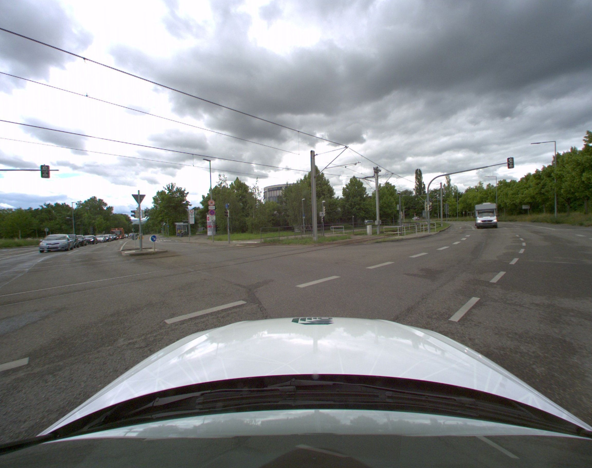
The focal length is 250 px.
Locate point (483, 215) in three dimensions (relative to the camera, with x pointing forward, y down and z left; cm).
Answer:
(2815, -211, -2218)

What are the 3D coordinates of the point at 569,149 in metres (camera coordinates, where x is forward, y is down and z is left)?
(30.52, -10.98, -36.03)

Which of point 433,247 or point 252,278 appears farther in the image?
point 433,247

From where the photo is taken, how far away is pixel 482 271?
688 centimetres

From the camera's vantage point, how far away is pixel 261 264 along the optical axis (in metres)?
10.0

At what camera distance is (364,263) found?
8915mm

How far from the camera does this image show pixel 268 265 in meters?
9.47

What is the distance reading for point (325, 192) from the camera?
135 ft

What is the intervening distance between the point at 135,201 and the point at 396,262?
58.5ft

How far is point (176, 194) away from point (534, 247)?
5701cm

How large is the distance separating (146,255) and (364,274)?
13.9 metres

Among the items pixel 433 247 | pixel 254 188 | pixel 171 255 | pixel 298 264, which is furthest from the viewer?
pixel 254 188

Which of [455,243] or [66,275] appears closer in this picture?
[66,275]

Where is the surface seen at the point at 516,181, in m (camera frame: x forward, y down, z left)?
(56.37, -12.37, -52.72)

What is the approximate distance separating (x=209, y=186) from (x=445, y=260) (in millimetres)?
61424

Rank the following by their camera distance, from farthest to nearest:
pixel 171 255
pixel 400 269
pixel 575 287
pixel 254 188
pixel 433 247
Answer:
pixel 254 188 → pixel 171 255 → pixel 433 247 → pixel 400 269 → pixel 575 287

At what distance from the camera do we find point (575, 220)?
26348 mm

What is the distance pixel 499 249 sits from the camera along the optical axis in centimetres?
1090

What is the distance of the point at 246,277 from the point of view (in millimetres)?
7684

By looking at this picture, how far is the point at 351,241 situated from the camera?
65.3 ft

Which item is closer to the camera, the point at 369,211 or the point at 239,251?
the point at 239,251

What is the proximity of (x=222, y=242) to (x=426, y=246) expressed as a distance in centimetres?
1844

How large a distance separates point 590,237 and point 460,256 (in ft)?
36.6
